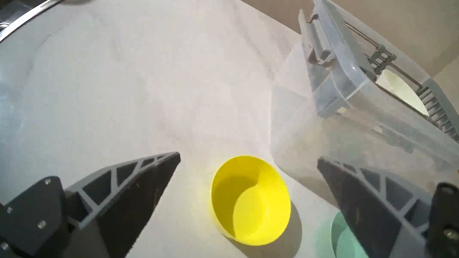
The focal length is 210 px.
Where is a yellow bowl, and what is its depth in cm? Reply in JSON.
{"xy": [249, 196], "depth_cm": 31.4}
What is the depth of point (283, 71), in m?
0.46
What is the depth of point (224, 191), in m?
0.30
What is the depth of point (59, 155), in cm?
22.5
